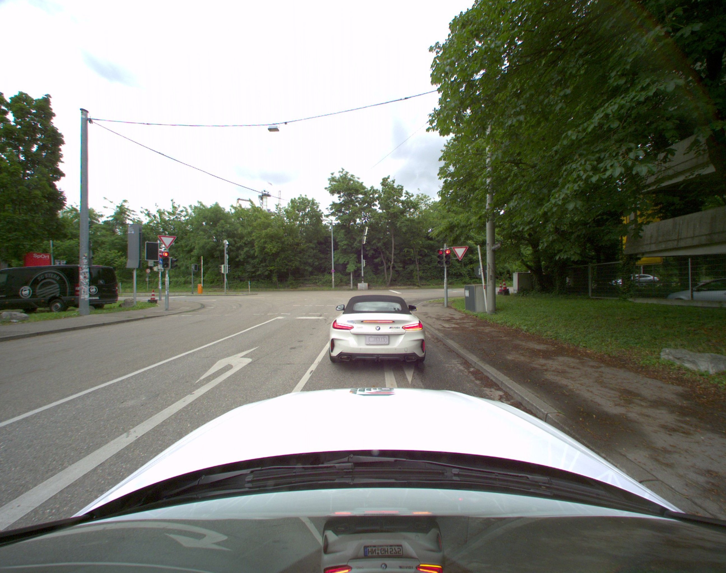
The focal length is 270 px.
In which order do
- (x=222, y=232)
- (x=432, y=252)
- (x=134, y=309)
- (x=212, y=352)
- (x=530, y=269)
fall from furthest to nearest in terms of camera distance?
(x=432, y=252), (x=222, y=232), (x=530, y=269), (x=134, y=309), (x=212, y=352)

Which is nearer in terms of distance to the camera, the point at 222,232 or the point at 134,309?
the point at 134,309

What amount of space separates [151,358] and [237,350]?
163 centimetres

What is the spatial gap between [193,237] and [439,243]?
37.6m

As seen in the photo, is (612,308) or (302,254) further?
(302,254)

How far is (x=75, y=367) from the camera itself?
508 centimetres

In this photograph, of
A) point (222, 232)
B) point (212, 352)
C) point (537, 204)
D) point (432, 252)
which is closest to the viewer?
point (537, 204)

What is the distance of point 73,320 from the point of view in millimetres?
10697

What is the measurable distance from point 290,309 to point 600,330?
13014mm

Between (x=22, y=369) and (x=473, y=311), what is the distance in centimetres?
1325

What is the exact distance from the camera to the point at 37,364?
5233 millimetres

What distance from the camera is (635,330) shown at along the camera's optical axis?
6.26 meters

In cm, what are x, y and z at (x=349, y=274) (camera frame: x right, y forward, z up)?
(-290, 4369, 159)

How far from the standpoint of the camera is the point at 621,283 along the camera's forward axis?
1286 centimetres

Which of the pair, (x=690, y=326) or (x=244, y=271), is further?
(x=244, y=271)

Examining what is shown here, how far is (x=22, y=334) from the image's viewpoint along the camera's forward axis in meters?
7.89

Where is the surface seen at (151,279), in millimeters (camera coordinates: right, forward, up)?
(-33118, 41589, 771)

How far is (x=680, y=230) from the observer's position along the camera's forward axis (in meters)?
10.4

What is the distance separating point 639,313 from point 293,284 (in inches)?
1456

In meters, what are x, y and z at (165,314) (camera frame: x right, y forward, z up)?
(-10.09, 13.56, -1.47)

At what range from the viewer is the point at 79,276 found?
11939 millimetres

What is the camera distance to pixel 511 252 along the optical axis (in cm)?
1473

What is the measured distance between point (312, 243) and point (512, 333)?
118 ft
